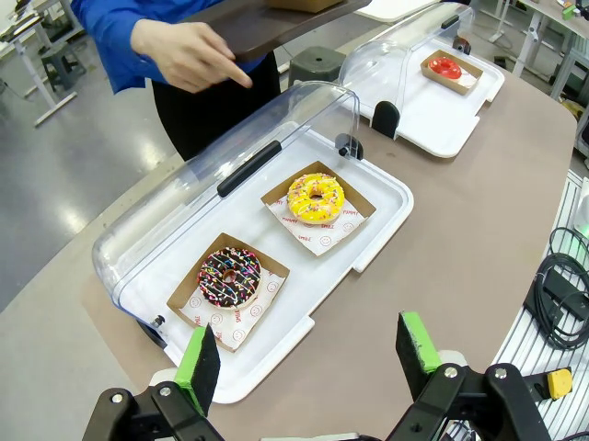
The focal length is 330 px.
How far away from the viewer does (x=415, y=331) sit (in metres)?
0.118

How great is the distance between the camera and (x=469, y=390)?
0.286 feet

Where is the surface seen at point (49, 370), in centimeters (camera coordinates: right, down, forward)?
(-120.8, 71.9, 121.2)

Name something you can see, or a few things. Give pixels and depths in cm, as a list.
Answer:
- yellow donut (316, 197): 54.6 cm
- chocolate sprinkled donut (230, 277): 46.5 cm

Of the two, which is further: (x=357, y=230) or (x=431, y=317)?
(x=357, y=230)

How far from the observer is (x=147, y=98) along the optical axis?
222.8 centimetres

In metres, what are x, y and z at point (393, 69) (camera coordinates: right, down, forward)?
(0.184, -0.288, 0.550)

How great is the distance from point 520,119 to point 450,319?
1.862ft

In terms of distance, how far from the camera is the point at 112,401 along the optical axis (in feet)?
0.267

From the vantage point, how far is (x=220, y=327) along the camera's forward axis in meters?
0.453

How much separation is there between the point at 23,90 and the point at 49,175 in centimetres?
195.6

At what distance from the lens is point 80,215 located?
5.566 feet

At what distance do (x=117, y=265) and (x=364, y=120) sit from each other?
0.554 metres

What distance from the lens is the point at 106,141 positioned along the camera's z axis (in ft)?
6.607

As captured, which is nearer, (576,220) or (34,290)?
(576,220)

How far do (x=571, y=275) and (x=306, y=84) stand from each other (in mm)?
751

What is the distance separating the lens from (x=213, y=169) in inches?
14.93

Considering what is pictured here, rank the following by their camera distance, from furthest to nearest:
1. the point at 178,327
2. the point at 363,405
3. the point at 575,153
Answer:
the point at 575,153 → the point at 178,327 → the point at 363,405
